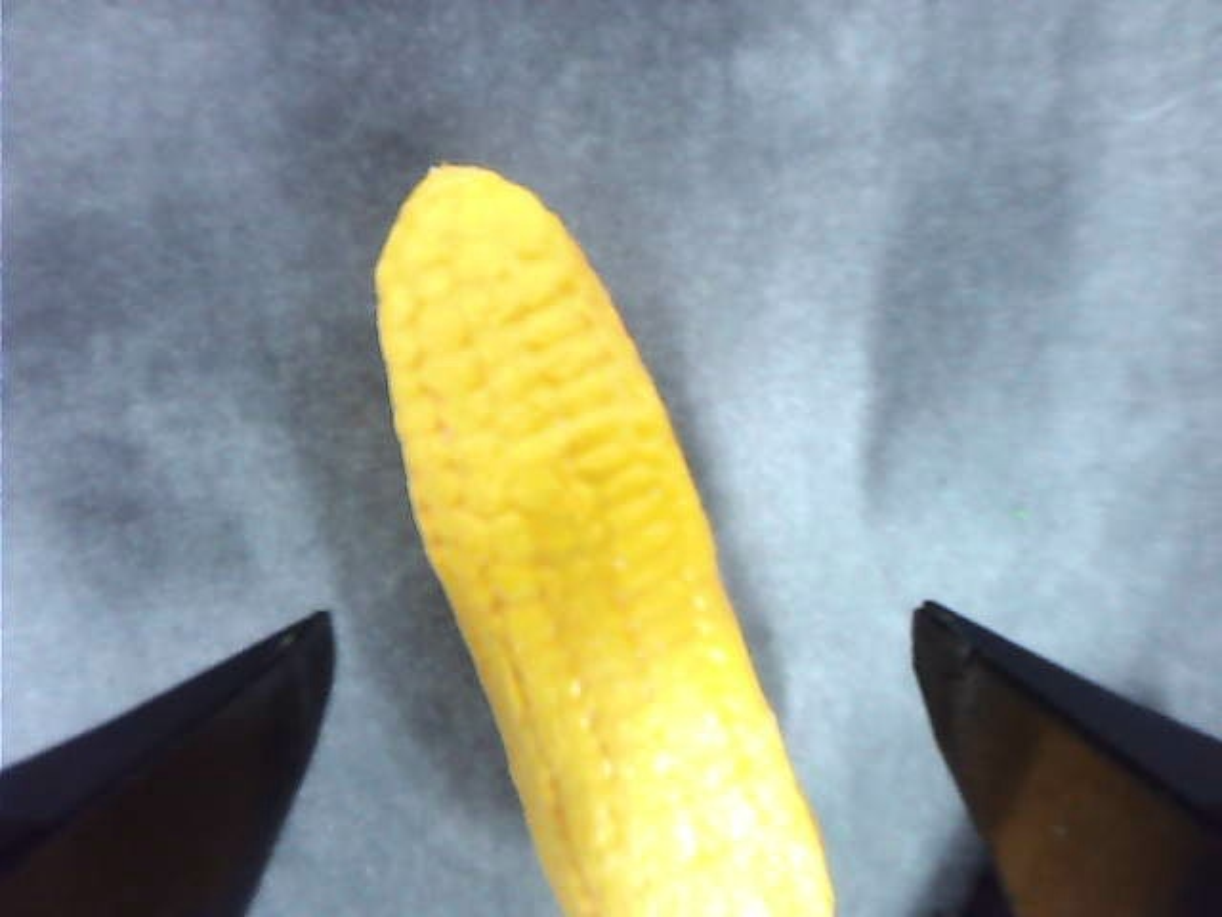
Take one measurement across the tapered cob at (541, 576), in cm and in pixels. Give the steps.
Physical span ≈ 4.0 cm
Edge pixels: (453, 609), (705, 516)
Span in pixels = sqrt((705 - 453)^2 + (609 - 516)^2) = 269 px
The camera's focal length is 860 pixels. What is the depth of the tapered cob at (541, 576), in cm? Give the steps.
Distance = focal length * physical span / span in pixels = 860 * 4.0 / 269 = 12.8 cm
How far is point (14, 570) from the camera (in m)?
0.149
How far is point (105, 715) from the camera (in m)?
0.156
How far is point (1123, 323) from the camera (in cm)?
16.4
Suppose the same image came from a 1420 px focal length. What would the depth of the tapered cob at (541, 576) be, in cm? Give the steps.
Distance = focal length * physical span / span in pixels = 1420 * 4.0 / 269 = 21.1 cm
